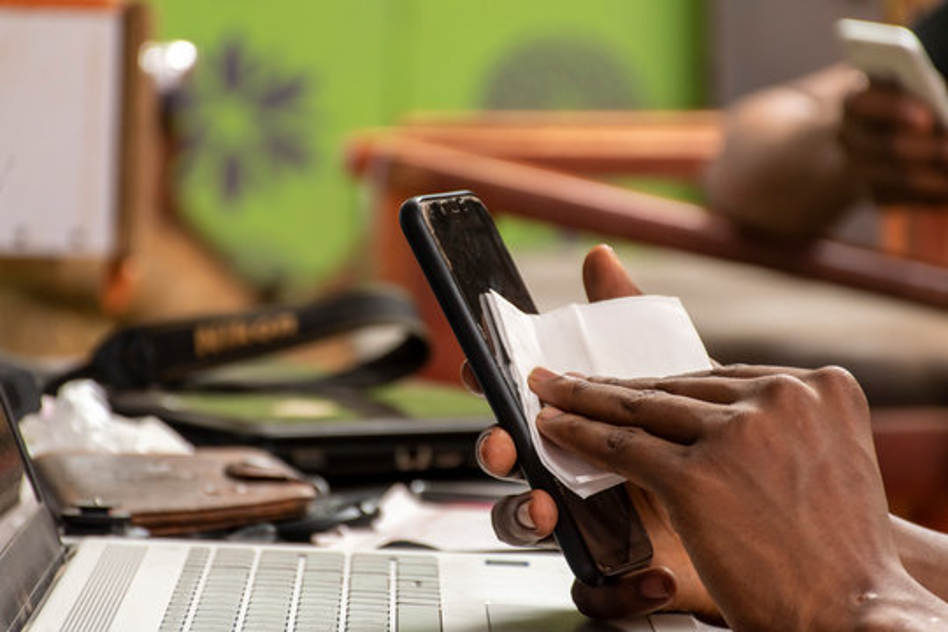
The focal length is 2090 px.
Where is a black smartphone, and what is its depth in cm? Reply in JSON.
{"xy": [460, 290], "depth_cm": 73.6}
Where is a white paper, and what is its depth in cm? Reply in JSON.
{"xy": [594, 355], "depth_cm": 74.4}
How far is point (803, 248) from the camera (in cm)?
159.0
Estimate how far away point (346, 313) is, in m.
1.26
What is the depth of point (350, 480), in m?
1.05
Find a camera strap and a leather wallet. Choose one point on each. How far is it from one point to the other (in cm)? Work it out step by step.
Camera strap: pixel (258, 339), depth ≈ 123.2 cm
Leather wallet: pixel (176, 487), depth ≈ 88.1 cm
Difference across the image ≈ 5.8 cm
Depth difference = 123.2 - 88.1 = 35.1 cm
Straight-line distance = √(difference across the image² + depth difference²) = √(5.8² + 35.1²) = 35.6 cm
